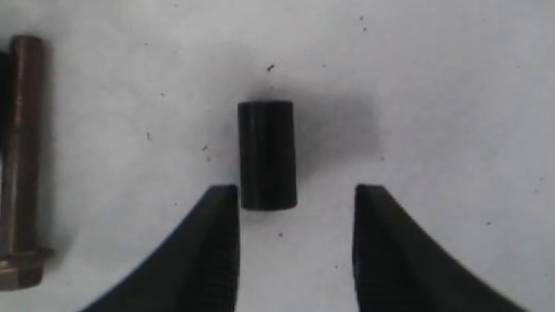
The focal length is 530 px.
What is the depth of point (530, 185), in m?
0.19
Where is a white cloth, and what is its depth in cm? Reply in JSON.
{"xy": [463, 39], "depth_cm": 19.2}
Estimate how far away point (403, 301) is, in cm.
7.7
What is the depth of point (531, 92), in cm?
19.3
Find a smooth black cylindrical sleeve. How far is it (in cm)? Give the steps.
Position in the image: (267, 153)
Endpoints: (265, 100), (269, 210)
Span in pixels = sqrt((269 - 265)**2 + (210 - 100)**2) = 110 px
Physical span ~ 3.3 cm
Depth = focal length * physical span / span in pixels = 530 * 3.3 / 110 = 15.9 cm
